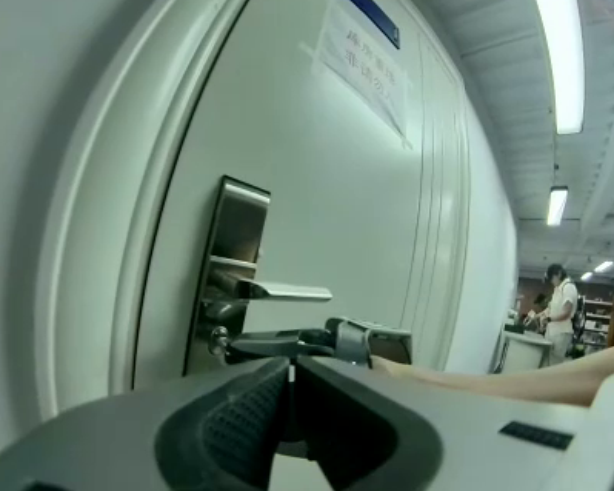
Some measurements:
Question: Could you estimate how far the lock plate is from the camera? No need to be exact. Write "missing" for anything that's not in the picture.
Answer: 0.27 m.

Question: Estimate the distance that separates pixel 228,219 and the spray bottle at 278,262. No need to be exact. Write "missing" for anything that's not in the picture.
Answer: missing

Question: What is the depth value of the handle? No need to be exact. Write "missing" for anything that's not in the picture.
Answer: 0.26 m.

